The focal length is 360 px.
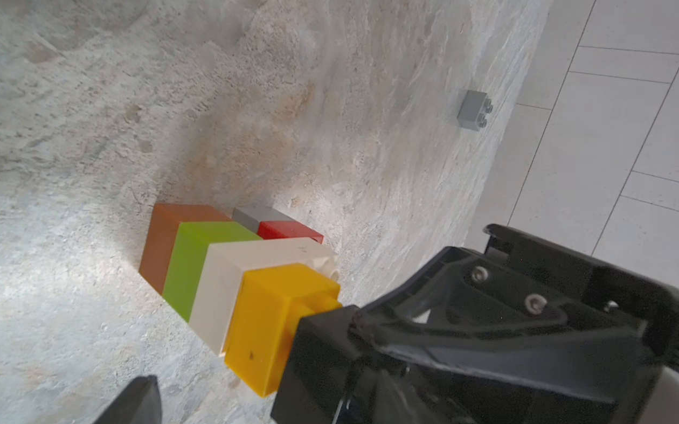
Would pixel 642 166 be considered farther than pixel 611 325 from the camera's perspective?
Yes

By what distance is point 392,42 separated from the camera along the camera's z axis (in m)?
0.25

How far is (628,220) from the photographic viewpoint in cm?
67.0

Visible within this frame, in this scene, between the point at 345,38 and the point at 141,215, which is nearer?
the point at 141,215

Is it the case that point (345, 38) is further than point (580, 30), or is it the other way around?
point (580, 30)

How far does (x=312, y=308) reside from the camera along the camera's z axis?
0.11 m

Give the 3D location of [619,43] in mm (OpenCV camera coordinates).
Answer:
(413, -245, 630)

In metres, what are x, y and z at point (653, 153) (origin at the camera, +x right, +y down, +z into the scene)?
(0.456, -0.087, 0.642)

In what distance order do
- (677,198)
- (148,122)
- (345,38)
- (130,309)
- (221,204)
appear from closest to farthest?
(148,122) → (130,309) → (221,204) → (345,38) → (677,198)

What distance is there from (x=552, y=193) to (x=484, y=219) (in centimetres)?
11.1

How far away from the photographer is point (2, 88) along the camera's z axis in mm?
82

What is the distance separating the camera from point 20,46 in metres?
0.08

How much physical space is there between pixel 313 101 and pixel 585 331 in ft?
0.47

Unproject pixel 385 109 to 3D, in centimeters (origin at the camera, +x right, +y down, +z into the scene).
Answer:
(3.1, -7.1, 27.3)

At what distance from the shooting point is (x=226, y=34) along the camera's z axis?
13.6 cm

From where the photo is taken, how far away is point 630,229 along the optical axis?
26.46 inches

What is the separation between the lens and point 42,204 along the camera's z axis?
3.97 inches

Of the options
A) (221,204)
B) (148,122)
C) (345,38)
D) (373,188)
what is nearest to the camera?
(148,122)

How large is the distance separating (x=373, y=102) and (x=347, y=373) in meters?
0.19

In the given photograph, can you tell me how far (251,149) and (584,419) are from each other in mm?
153

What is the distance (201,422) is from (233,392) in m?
0.03

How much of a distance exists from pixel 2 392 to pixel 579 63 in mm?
784

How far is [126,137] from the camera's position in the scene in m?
0.12
